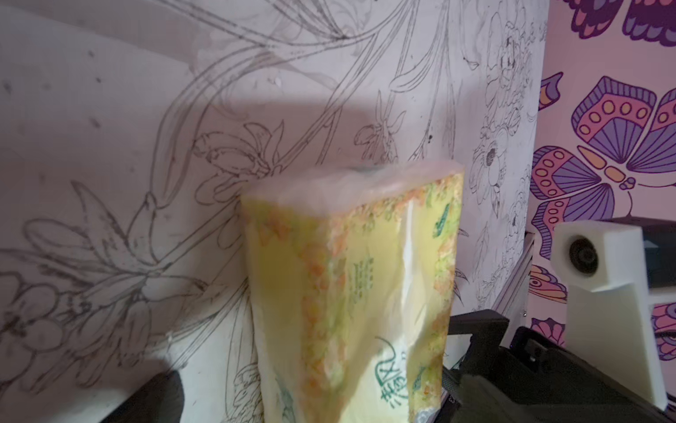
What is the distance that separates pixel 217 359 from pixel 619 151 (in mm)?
503

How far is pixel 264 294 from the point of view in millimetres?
93

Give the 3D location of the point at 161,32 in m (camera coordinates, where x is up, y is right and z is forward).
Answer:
(0.043, -0.046, 0.077)

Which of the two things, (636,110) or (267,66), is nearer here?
(267,66)

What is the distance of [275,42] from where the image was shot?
10.2 centimetres

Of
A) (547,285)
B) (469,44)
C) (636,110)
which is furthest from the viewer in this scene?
(547,285)

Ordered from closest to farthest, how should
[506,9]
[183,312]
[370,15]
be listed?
[183,312]
[370,15]
[506,9]

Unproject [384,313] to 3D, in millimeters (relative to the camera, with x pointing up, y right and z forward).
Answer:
(-31, 15, 97)

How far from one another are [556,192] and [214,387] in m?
0.512

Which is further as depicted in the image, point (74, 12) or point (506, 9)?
point (506, 9)

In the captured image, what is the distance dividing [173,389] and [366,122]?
4.89 inches

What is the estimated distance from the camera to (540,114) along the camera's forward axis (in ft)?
1.411

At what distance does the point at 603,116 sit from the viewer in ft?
1.279

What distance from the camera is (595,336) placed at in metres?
0.163

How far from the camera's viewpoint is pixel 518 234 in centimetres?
42.1

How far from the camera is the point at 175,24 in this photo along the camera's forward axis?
0.079 metres

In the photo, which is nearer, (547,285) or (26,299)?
(26,299)

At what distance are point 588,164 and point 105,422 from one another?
1.754 ft

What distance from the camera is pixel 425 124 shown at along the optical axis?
18.5cm

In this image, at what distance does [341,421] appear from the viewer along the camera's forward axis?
0.303ft

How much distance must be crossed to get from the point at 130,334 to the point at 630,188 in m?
0.538

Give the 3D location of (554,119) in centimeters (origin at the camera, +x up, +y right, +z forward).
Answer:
(11.5, 29.1, 42.2)

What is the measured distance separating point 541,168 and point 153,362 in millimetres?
520
